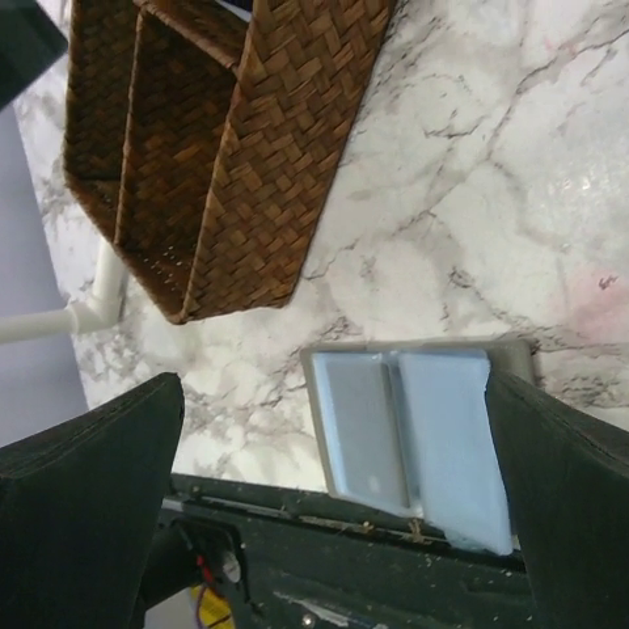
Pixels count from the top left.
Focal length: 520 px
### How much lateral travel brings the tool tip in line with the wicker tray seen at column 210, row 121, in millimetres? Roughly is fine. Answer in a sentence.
That's 85 mm to the left.

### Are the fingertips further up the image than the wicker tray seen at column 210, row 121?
No.

